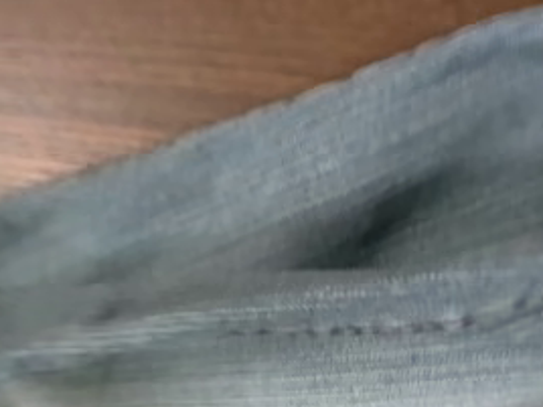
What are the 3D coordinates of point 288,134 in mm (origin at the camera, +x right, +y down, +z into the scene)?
(3, -17, 167)

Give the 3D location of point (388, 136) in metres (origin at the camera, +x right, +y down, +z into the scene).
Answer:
(0.026, -0.015, 0.161)

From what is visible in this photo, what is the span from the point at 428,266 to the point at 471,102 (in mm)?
38

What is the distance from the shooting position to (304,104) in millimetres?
168

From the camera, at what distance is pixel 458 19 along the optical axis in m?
0.179

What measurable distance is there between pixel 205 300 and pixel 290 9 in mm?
84

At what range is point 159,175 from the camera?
177 mm

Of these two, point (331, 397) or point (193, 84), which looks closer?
point (331, 397)

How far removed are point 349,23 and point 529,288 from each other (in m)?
0.081

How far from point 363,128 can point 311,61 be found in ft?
0.110

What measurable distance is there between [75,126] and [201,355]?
81mm

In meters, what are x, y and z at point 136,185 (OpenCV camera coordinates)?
(-0.037, -0.005, 0.178)

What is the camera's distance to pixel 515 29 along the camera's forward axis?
0.160 m

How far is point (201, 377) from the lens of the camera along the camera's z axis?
0.170 meters

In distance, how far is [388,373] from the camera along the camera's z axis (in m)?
0.161

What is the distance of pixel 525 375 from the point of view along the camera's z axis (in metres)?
0.156

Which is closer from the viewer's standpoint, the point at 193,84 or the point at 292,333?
the point at 292,333

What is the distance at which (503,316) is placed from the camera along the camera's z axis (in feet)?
0.516

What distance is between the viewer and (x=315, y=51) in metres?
0.186

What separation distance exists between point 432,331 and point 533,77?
6.1cm
